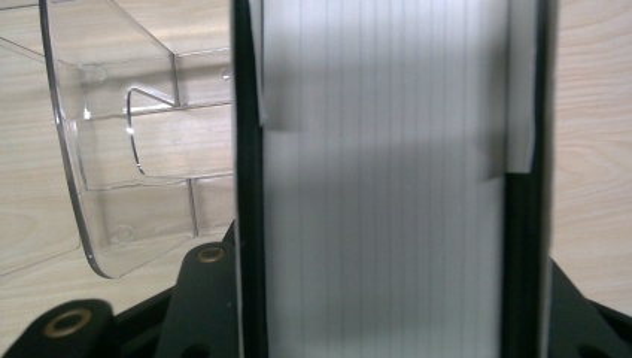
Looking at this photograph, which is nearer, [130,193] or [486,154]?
[486,154]

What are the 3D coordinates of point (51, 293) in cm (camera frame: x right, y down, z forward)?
(-20.8, 8.9, 25.2)

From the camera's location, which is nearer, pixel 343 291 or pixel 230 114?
pixel 343 291

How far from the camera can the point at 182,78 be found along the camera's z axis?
0.251 meters

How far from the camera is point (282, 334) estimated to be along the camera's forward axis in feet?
0.195

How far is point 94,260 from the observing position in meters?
0.134

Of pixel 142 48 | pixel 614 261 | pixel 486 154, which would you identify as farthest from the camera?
pixel 614 261

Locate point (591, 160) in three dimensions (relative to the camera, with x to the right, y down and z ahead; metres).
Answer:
(0.226, -0.016, 0.264)

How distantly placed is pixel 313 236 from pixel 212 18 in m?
0.248

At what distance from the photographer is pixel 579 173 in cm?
26.4

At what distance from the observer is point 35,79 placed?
0.243 metres

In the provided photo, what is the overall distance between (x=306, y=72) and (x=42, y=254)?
29.8 centimetres

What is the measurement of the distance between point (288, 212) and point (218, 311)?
0.084 ft

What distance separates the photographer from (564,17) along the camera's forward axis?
0.844ft

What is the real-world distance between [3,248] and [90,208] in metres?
0.071

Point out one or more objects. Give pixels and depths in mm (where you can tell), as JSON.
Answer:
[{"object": "clear plastic holder", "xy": [112, 149]}, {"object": "thick white block", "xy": [388, 179], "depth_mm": 57}]

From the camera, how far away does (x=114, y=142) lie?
251mm

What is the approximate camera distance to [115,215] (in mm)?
253
